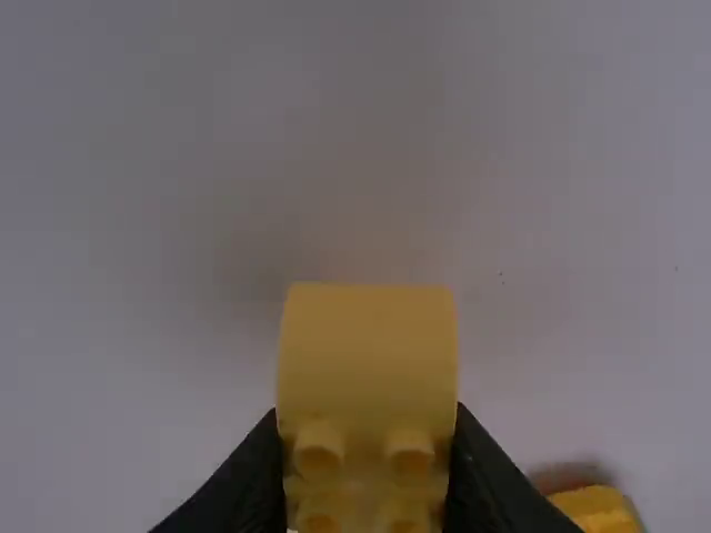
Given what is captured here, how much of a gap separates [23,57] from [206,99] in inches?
1.46

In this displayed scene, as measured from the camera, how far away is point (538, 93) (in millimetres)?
95

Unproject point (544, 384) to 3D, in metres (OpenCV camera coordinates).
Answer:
(0.056, 0.036, 0.134)

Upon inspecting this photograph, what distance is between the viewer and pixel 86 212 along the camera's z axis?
10.5cm

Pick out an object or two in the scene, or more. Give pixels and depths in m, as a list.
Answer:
- yellow block (367, 351): 0.080 m

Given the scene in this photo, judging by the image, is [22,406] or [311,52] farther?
[22,406]

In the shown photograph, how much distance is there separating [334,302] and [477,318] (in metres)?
0.05

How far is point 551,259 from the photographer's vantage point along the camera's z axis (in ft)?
0.37

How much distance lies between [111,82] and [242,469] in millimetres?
83

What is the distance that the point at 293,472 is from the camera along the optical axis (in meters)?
0.08

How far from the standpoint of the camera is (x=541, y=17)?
8.8cm

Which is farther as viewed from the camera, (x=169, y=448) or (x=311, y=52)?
(x=169, y=448)

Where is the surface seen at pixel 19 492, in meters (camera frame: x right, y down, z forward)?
(-0.123, 0.079, 0.153)

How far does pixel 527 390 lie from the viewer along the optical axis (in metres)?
0.14

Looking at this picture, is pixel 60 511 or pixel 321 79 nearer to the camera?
pixel 321 79

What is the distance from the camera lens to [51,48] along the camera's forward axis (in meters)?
0.09

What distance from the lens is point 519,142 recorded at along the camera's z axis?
10.0 cm

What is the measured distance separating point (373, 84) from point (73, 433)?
143 mm
